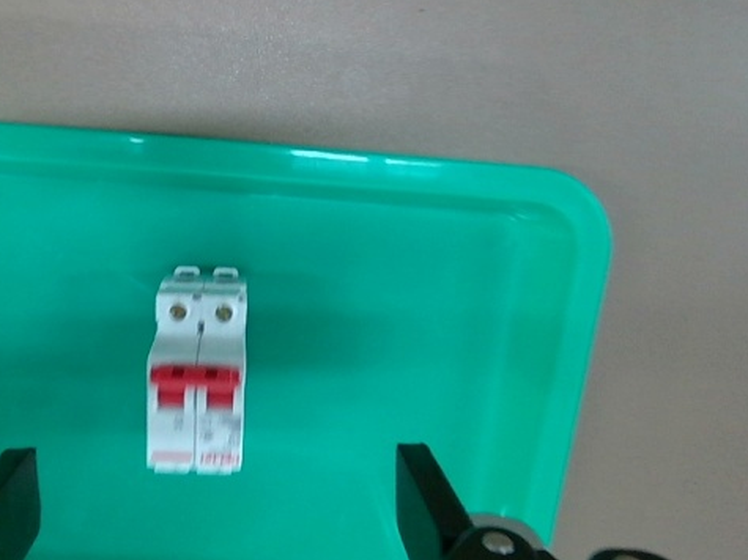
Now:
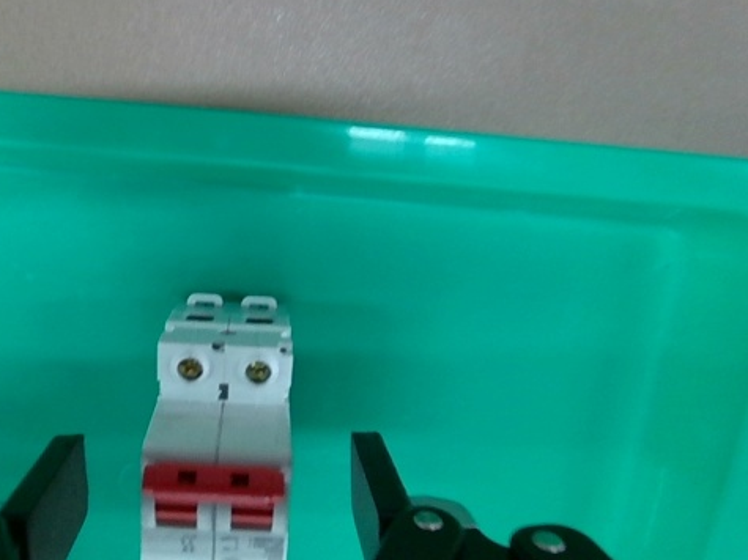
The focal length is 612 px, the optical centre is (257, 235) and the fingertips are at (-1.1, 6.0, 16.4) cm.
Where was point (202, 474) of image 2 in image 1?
[187, 370]
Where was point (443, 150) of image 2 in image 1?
[355, 164]
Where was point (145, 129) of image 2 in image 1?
[146, 151]
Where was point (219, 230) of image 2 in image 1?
[197, 221]
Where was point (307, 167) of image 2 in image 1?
[259, 176]
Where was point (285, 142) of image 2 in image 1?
[243, 159]
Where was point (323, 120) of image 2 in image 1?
[268, 145]
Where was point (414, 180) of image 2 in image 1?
[336, 185]
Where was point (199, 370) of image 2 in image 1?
[184, 312]
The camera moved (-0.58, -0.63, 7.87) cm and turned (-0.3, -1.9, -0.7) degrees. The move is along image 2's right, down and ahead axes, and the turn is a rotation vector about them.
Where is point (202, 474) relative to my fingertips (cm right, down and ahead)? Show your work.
Same point in image 1: (187, 370)
Lens distortion: small
Without the rotation = (187, 370) rotated by (0.3, 1.9, 0.7) degrees = (206, 365)
Parallax in y = 365 − 474 = -109 px
Pixels from centre = 365 − 235 = 130 px
Depth = (focal length × move down − pixels from centre × move ahead) / parallax = (612 × (-0.63) − 130 × 7.87) / (-109) = (-385.56 − 1023.1) / (-109) = -1408.66 / (-109) = 12.9 cm
Right of the camera = (x − centre x) × depth / focal length = (202 − 257) × 12.9 / 612 = -1.2 cm
Down from the camera = (y − centre y) × depth / focal length = (474 − 235) × 12.9 / 612 = 5.0 cm
From the fingertips = (right, down, depth) − fingertips = (-1.2, 5.0, 12.9) − (-1.1, 6.0, 16.4) = (-0.1, -1.0, -3.5) cm
Is that point where the fingertips would close? maybe
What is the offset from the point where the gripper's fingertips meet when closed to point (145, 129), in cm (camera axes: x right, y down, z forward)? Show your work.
Same point in image 1: (146, 151)
Lens distortion: small
Without the rotation = (146, 151) rotated by (0.3, 1.9, 0.7) degrees = (168, 147)
Parallax in x = 168 − 145 = 23 px
Pixels from centre = 168 − 257 = -89 px
Depth = (focal length × move right − pixels from centre × move ahead) / parallax = (612 × (-0.58) − (-89) × 7.87) / 23 = (-354.96 − (-700.43)) / 23 = 345.47 / 23 = 15.0 cm
Right of the camera = (x − centre x) × depth / focal length = (145 − 257) × 15.0 / 612 = -2.7 cm
Down from the camera = (y − centre y) × depth / focal length = (129 − 235) × 15.0 / 612 = -2.6 cm
From the fingertips = (right, down, depth) − fingertips = (-2.7, -2.6, 15.0) − (-1.1, 6.0, 16.4) = (-1.6, -8.6, -1.4) cm
Is that point where the fingertips would close? no
